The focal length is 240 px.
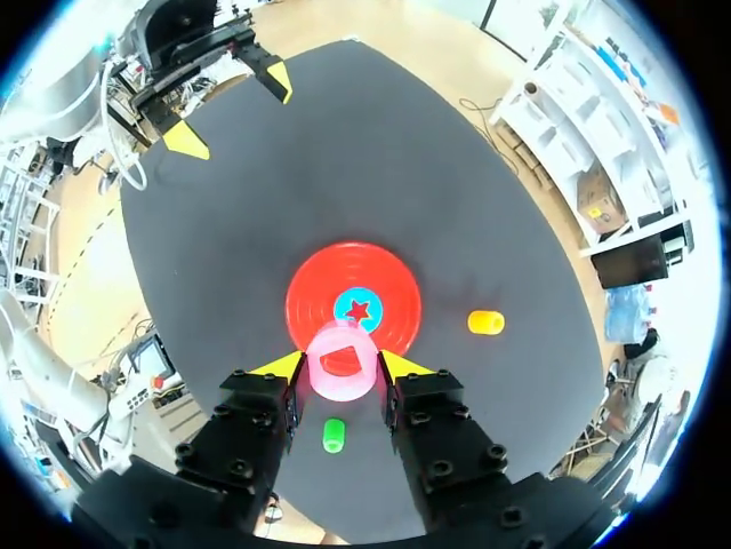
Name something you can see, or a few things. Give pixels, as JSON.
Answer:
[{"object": "pink cylinder", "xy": [340, 361]}]

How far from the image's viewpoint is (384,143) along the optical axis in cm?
34.4

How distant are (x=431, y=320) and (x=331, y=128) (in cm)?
33.1

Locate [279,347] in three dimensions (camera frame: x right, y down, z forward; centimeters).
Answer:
(-9.5, 10.6, 29.9)

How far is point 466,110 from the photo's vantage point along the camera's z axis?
1191 millimetres

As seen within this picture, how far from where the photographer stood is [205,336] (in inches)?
11.74

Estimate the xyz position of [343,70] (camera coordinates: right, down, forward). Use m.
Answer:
(-0.016, -0.401, 0.371)

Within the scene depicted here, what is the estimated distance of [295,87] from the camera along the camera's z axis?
0.364m

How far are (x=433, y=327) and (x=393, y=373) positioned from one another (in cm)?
22.8

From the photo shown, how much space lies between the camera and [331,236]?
32.2cm

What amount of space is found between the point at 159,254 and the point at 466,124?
594 millimetres

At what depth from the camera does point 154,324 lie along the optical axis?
29.8 cm

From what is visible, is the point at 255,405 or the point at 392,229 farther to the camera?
the point at 392,229

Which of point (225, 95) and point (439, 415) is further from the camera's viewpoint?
point (225, 95)

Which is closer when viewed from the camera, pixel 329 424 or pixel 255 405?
pixel 255 405

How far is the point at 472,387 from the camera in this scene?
292 mm

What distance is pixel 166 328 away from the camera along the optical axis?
0.976 ft

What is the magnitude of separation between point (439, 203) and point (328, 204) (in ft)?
0.529
